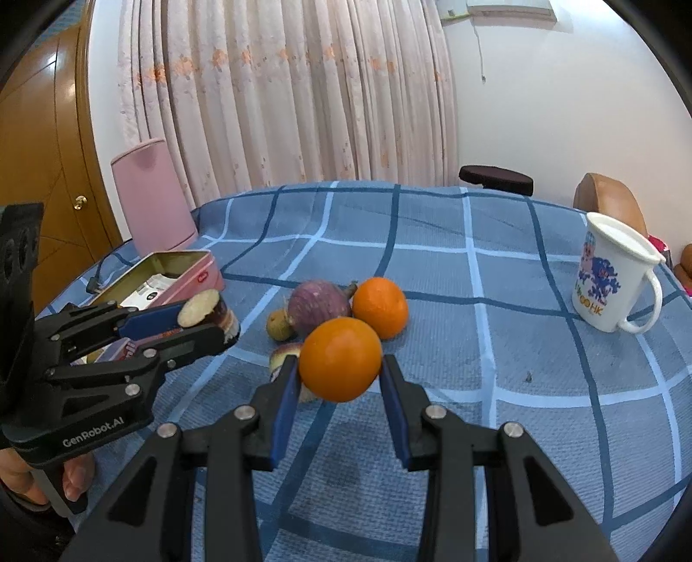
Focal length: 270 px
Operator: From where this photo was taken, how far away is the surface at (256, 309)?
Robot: 26 centimetres.
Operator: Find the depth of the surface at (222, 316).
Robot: 15 centimetres.
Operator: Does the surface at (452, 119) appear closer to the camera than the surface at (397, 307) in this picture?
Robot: No.
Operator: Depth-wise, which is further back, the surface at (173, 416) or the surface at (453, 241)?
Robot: The surface at (453, 241).
